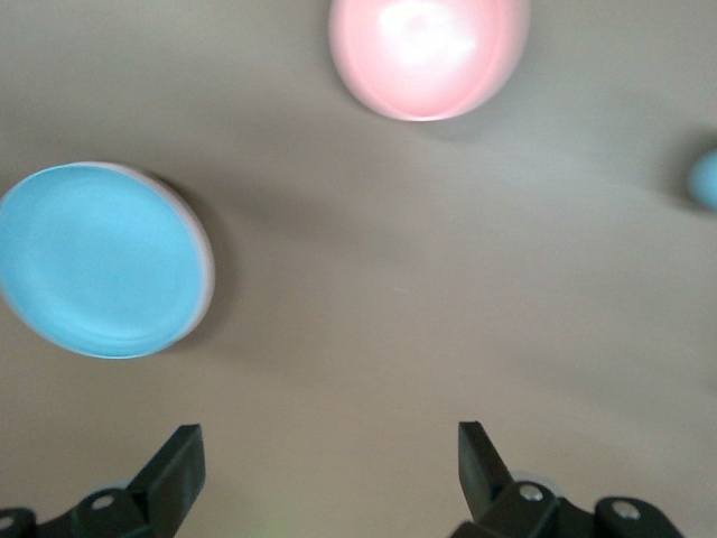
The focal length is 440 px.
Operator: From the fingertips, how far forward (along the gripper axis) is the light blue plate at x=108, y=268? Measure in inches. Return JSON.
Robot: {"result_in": 12.0}
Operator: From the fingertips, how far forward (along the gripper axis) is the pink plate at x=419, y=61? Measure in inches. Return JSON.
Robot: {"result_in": 9.6}
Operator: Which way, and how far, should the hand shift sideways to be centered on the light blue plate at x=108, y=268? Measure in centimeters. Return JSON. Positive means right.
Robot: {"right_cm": -25.8}
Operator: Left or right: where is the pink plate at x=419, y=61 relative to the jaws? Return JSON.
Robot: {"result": "right"}
